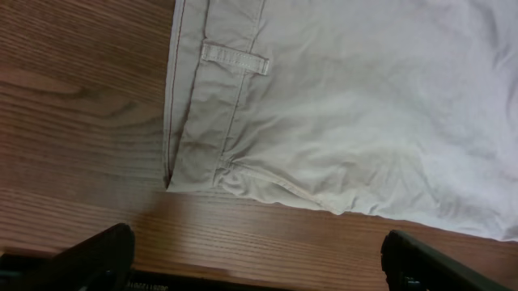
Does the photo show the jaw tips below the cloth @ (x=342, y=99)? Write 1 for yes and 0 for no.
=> 1
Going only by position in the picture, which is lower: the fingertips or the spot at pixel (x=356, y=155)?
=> the fingertips
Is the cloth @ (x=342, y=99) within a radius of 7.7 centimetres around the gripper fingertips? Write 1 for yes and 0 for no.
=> 0
